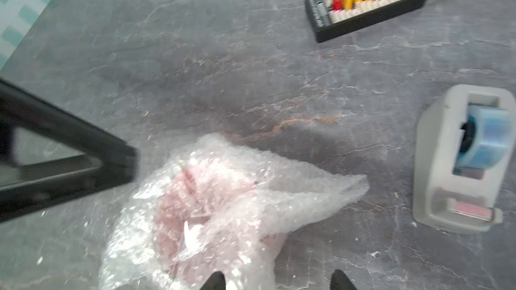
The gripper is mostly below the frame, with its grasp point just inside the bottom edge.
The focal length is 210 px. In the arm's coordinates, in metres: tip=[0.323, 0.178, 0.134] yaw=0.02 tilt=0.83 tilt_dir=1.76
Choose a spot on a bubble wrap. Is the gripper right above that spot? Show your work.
Bubble wrap: at (209, 216)
Where the gripper would land: (301, 268)
Gap right in the image ≈ -0.059 m
Gap up in the image ≈ 0.037 m
Image right, in the arm's axes = (cos(yaw), sin(yaw)) = (cos(0.02), sin(0.02)) = (1.000, 0.020)
Image up, in the arm's axes = (-sin(yaw), cos(yaw)) = (-0.020, 1.000)
Move = gap right * image right + gap up * image up = -0.059 * (1.000, 0.020) + 0.037 * (-0.020, 1.000) = (-0.060, 0.036) m
Goal = tip + move = (0.323, 0.178) + (-0.060, 0.036) = (0.263, 0.214) m
Distance to move = sqrt((-0.060)^2 + 0.036^2) = 0.070 m
Lined up (within 0.02 m)? 0.070 >= 0.02, so no
